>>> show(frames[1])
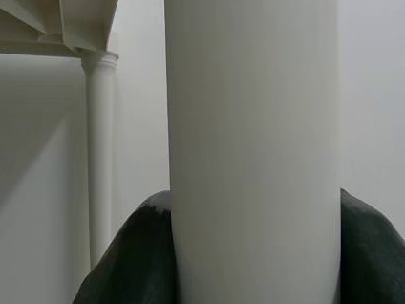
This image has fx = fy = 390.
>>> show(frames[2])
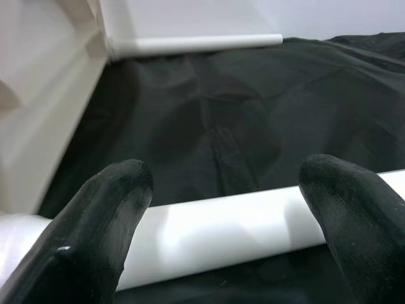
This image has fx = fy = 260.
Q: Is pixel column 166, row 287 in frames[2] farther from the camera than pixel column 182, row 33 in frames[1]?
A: Yep
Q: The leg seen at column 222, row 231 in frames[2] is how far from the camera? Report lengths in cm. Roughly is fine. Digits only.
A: 12
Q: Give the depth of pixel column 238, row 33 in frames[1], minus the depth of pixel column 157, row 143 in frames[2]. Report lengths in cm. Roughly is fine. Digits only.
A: -16
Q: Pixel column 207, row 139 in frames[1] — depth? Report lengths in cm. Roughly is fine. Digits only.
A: 7
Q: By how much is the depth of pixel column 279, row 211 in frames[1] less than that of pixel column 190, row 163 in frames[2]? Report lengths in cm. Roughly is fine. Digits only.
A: 13
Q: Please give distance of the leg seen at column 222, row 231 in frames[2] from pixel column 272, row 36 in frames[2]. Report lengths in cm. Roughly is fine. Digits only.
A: 53
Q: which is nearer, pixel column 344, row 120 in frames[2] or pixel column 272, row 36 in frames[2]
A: pixel column 344, row 120 in frames[2]
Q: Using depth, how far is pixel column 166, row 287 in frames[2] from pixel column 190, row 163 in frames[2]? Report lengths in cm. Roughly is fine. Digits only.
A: 9
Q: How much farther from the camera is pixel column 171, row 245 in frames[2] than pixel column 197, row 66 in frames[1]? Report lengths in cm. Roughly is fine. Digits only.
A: 5
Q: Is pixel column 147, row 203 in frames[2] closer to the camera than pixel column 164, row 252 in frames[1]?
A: Nope
